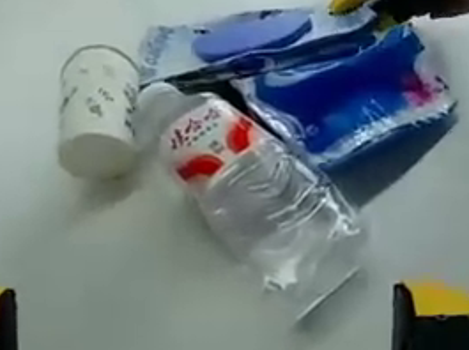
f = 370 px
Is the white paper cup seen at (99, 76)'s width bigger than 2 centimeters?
yes
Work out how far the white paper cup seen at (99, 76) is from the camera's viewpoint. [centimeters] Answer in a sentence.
In this image, the depth of the white paper cup seen at (99, 76) is roughly 25.0 centimeters.
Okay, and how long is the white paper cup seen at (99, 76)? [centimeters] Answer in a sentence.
Measured end to end, the white paper cup seen at (99, 76) is approximately 9.4 centimeters.
